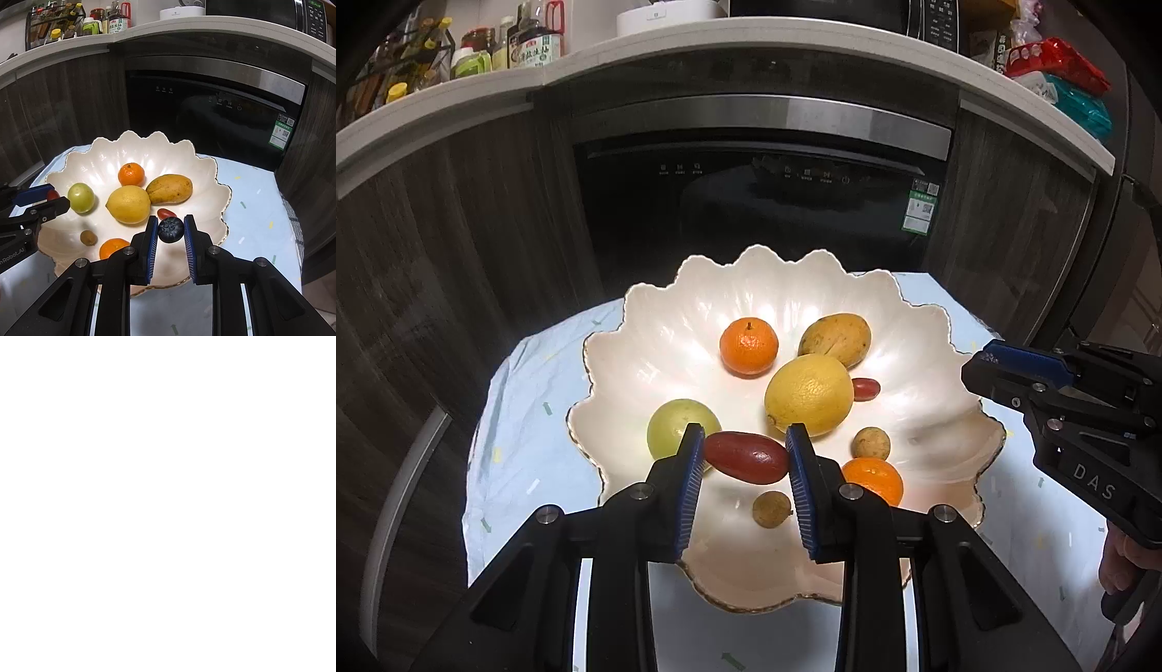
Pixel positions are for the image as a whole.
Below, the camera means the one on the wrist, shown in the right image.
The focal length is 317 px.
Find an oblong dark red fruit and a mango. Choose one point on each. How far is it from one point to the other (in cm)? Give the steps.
Oblong dark red fruit: at (745, 456), depth ~ 10.9 cm
Mango: at (834, 336), depth ~ 24.7 cm
Gap across the image ~ 8.6 cm
Depth gap = 24.7 - 10.9 = 13.8 cm
Straight-line distance = sqrt(gap across the image**2 + depth gap**2) = sqrt(8.6**2 + 13.8**2) = 16.3 cm
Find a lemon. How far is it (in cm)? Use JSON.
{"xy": [808, 395], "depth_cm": 19.0}
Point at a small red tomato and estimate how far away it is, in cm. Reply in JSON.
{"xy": [865, 387], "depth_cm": 23.8}
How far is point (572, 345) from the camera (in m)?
0.285
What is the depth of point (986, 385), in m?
0.123
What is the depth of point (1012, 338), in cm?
48.5
